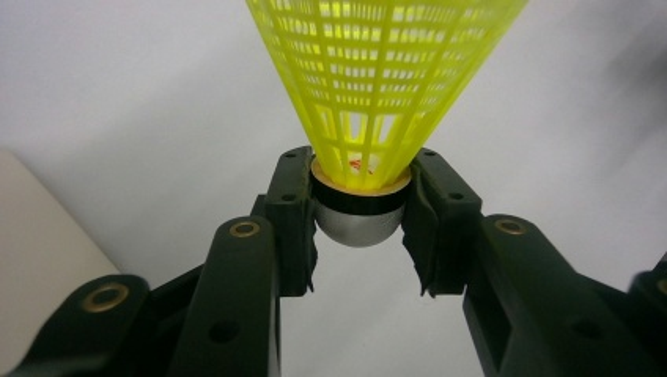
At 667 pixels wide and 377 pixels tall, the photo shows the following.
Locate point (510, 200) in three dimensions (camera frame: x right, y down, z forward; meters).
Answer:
(0.127, 0.008, 0.244)

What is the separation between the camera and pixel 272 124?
8.92 inches

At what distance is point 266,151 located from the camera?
0.734 ft

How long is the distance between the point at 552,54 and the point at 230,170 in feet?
0.852

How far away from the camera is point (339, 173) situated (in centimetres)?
9.0

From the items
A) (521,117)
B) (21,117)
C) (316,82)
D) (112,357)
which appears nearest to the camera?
(112,357)

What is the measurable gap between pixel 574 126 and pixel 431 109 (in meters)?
0.249

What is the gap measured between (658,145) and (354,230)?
307 mm

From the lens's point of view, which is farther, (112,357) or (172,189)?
(172,189)

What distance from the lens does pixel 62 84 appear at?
0.691ft

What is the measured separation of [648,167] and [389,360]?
250 mm

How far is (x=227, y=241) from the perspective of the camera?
73 mm

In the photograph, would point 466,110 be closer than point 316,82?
No

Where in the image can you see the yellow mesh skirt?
[381,77]

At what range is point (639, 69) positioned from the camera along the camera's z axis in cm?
27.4

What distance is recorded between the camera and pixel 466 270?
8.6 cm

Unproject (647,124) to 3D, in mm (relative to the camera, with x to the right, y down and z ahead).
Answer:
(249, -51, 269)

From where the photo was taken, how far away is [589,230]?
25.0 cm
